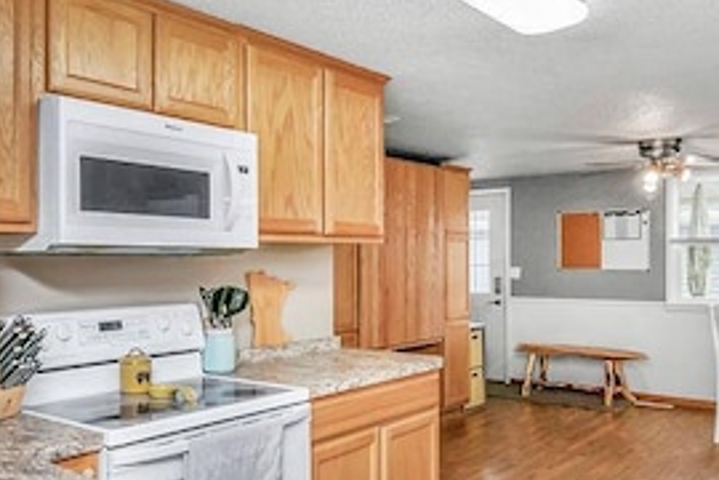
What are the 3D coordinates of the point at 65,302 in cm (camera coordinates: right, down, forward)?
(-99, 22, 255)

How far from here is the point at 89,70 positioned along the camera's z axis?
7.70 feet

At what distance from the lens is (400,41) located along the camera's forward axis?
3010 millimetres

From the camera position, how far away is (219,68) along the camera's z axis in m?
2.74

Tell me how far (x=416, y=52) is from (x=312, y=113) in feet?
1.63

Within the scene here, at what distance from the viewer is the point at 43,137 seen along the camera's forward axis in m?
2.16

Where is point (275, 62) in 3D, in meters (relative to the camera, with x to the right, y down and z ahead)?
(-0.32, -0.66, 2.96)

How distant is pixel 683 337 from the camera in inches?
249

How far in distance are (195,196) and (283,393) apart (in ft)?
2.30

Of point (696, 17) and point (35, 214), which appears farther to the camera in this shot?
point (696, 17)

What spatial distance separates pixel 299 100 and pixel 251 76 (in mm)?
271

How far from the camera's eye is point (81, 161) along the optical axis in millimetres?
2166

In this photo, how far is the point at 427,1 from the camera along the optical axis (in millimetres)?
2574

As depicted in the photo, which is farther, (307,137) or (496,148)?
(496,148)

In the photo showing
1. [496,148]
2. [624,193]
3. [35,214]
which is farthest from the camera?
[624,193]

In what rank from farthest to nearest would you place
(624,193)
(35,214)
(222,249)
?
(624,193) → (222,249) → (35,214)

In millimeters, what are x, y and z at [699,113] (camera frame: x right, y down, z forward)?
(1943, -706, 4310)

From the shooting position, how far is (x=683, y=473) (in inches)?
169

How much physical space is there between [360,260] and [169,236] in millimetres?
2473

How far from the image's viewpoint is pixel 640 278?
261 inches

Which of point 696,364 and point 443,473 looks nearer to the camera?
point 443,473

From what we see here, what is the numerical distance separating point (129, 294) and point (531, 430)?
11.7 feet

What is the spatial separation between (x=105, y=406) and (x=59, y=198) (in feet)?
2.07
